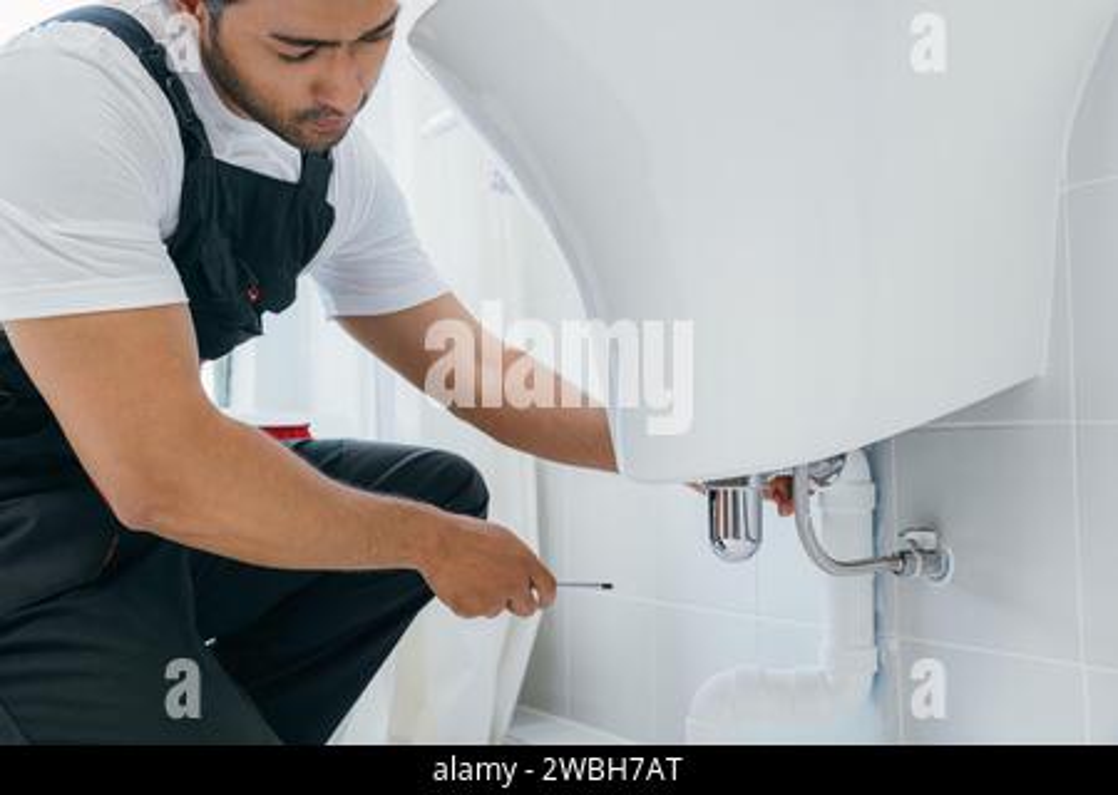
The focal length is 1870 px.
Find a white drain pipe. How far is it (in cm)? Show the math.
Position in the image: (838, 654)
Edge pixels: (761, 741), (868, 463)
Size in the image = sqrt((868 - 761)^2 + (741 - 463)^2) = 298 px
Real size: about 30.0 cm
Depth = focal length * real size / size in the image = 1870 * 30.0 / 298 = 188.3 cm
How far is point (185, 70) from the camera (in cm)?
170.6
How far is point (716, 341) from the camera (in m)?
1.491
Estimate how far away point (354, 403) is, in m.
2.356
